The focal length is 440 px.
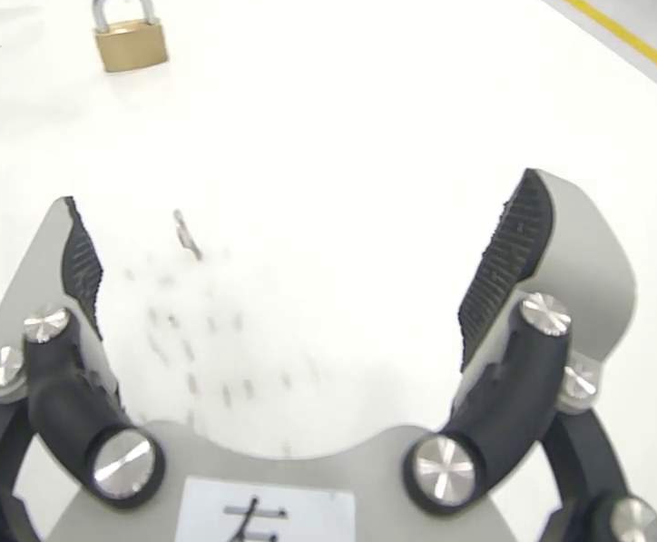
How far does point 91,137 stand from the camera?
0.786ft

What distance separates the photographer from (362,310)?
0.755ft

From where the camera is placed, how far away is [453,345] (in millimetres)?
231

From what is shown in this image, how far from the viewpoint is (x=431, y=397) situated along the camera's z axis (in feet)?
0.723

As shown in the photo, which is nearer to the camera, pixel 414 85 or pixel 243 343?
pixel 243 343

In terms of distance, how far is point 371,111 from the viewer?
28.5 cm

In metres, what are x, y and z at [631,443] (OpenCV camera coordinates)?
(0.138, 0.077, 0.229)

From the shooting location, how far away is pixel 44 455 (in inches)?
6.91

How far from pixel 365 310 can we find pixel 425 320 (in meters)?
0.030

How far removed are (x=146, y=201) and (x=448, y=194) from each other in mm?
178

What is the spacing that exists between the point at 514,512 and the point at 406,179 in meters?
0.168

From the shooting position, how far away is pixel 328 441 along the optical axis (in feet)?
0.670

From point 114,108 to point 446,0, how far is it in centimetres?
29.5

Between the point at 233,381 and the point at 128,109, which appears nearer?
the point at 233,381

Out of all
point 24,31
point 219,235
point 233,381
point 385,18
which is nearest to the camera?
point 233,381

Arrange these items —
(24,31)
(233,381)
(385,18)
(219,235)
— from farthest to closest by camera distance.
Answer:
(385,18) → (24,31) → (219,235) → (233,381)

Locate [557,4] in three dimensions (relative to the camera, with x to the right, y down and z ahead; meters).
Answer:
(0.974, -1.094, 1.697)

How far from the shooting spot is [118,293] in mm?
208

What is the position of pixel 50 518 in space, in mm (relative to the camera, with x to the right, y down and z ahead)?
(-105, 96, 169)

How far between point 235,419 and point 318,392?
1.51 inches

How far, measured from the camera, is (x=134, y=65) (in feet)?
0.868

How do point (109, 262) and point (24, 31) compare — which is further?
point (24, 31)

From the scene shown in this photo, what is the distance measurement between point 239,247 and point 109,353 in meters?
0.081
